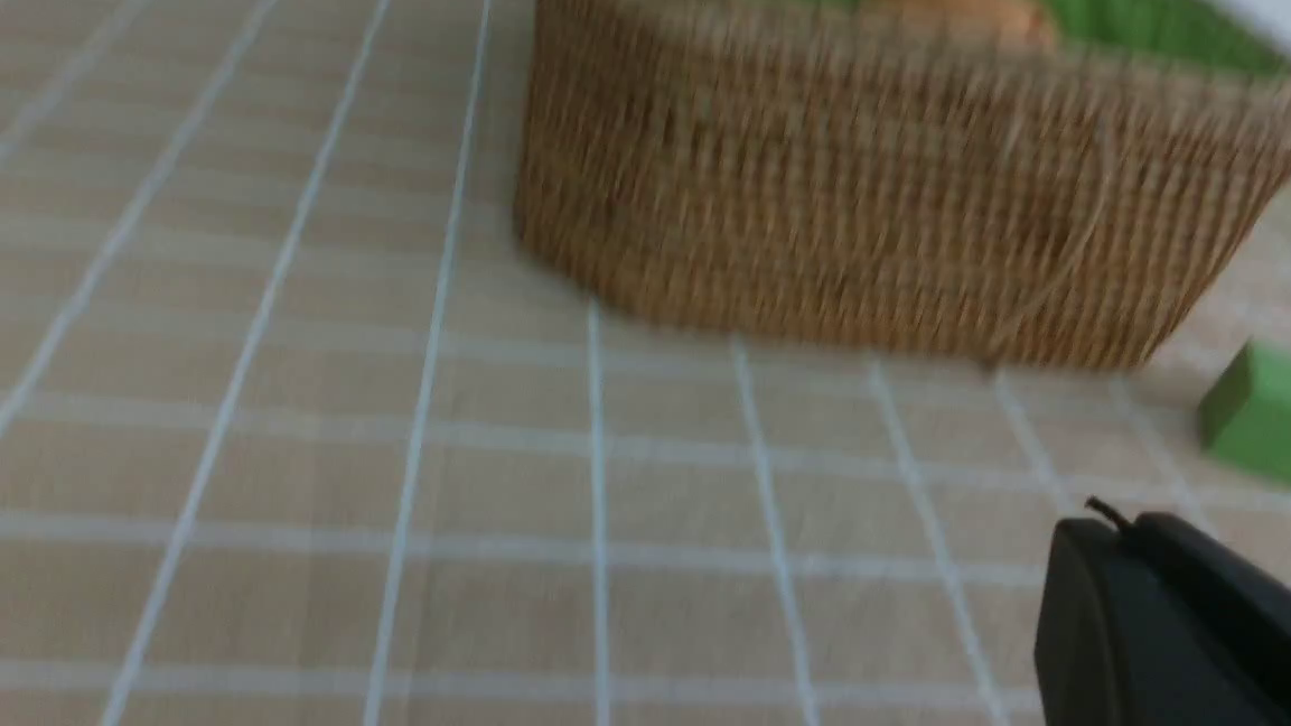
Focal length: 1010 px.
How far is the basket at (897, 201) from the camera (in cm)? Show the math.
Physical span ≈ 24.0 cm
Opposite edges: (527, 99), (1233, 253)
Span in pixels = √((1233 − 527)² + (253 − 99)²) = 723 px
Distance from the camera = focal length × physical span ÷ span in pixels = 1010 × 24.0 ÷ 723 = 33.5 cm
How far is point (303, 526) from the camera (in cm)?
22.3
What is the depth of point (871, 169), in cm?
29.8
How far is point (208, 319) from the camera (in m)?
0.263
